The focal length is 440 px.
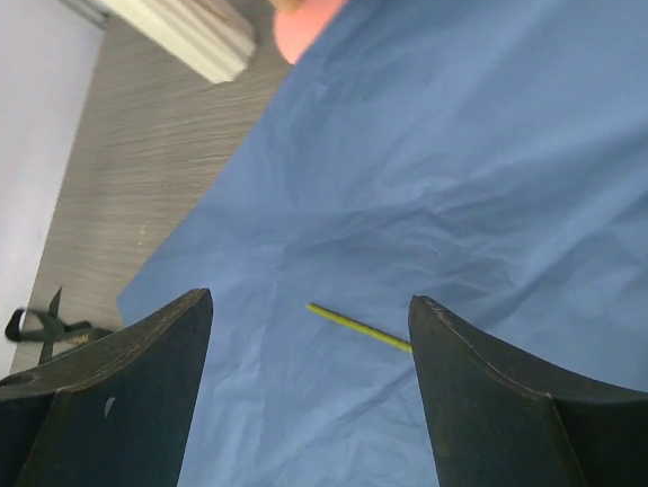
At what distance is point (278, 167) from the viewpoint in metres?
0.41

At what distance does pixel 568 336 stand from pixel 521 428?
0.781 feet

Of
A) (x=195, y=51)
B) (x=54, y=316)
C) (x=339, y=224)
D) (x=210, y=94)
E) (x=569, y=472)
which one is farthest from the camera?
(x=54, y=316)

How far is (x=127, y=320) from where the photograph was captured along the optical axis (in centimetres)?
50.3

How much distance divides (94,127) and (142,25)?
29.8 centimetres

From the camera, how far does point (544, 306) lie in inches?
11.22

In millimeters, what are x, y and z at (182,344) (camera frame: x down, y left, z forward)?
(28, 39, 119)

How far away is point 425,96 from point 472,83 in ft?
0.11

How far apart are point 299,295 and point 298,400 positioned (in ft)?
0.29

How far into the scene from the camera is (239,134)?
0.49m

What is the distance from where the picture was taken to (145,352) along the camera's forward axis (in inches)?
3.69

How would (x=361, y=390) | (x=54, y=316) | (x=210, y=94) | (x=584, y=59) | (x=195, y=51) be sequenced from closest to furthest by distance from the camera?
(x=584, y=59), (x=361, y=390), (x=195, y=51), (x=210, y=94), (x=54, y=316)

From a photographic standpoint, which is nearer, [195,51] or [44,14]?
[195,51]

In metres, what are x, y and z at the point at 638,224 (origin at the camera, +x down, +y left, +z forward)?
(-0.011, -0.191, 0.269)

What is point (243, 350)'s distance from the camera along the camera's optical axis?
0.41 meters

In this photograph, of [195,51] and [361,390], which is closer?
[361,390]

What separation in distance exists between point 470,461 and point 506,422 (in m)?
0.02

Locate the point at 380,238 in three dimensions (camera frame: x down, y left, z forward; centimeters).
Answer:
(-0.4, -4.6, 36.2)

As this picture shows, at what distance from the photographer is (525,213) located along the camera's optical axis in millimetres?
305

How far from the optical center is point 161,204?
0.53m

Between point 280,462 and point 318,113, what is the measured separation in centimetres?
29.5

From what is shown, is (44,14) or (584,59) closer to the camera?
(584,59)

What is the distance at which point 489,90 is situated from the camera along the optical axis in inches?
12.20
